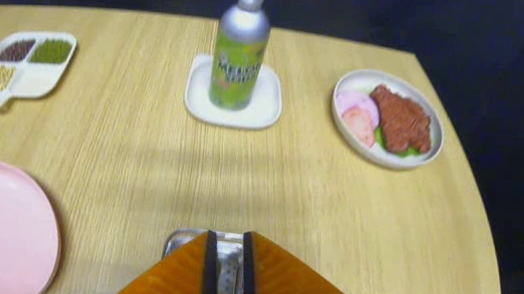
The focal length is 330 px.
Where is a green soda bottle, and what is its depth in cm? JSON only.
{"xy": [245, 21], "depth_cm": 33.3}
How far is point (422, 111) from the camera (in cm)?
44.2
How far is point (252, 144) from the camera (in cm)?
41.0
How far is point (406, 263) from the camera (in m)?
0.302
